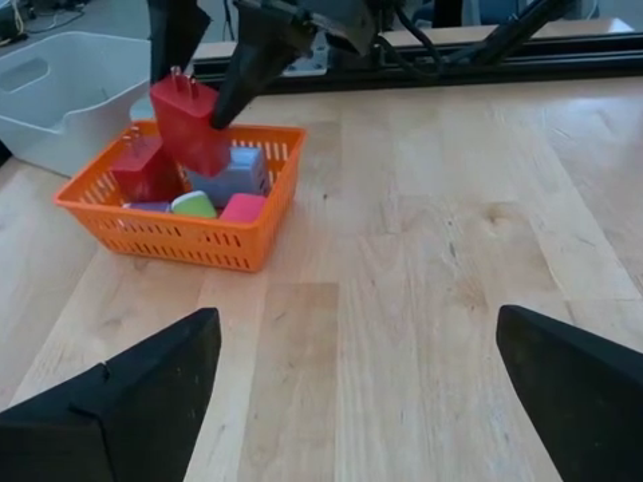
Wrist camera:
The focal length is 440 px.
Determine the length of the red plug block @ (196, 142). [centimetres] 7
What's the distance to the basket @ (216, 243) from the camera position (centimetres)? 28
